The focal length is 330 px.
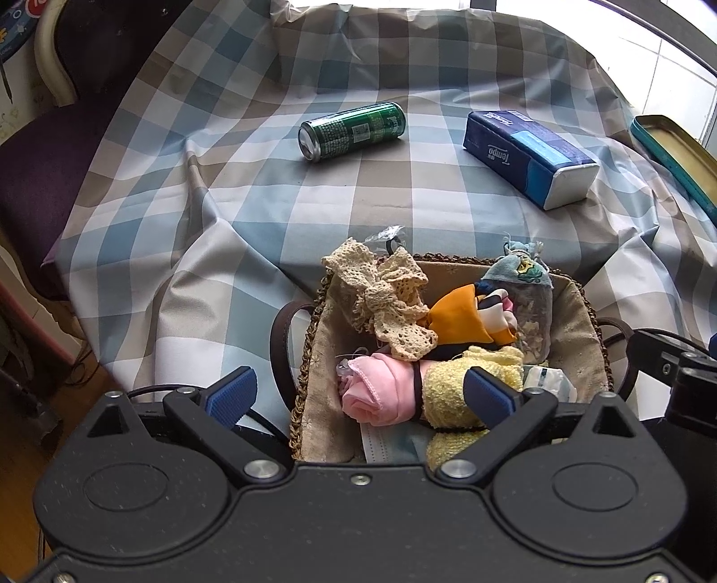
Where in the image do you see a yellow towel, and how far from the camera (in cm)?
[453, 390], 19.4 cm

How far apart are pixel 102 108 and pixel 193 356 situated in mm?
580

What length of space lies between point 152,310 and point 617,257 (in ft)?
1.668

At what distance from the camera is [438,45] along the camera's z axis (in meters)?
0.547

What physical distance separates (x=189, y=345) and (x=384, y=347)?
0.485 feet

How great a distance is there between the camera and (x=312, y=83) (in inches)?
23.77

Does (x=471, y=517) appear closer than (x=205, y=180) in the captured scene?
Yes

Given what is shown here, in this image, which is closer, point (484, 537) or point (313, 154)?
point (484, 537)

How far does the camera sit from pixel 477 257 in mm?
316

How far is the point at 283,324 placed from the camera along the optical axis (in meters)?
0.220

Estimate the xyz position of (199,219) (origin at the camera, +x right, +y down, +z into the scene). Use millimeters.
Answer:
(-166, -74, 308)

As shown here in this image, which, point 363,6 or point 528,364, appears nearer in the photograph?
point 528,364

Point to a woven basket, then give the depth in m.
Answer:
(587, 314), 0.248 m

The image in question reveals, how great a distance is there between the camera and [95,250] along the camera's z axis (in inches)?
13.27

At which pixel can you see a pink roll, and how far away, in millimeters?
(381, 395), 209 millimeters

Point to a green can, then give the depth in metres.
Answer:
[354,130], 0.395 metres

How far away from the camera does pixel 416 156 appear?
41.5cm

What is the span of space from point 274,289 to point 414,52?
1.923 feet

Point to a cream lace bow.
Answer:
[390,296]

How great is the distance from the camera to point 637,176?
16.35 inches

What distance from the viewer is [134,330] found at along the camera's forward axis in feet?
1.001

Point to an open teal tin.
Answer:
(672, 153)

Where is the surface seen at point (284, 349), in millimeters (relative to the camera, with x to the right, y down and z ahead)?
(-51, 38, 213)
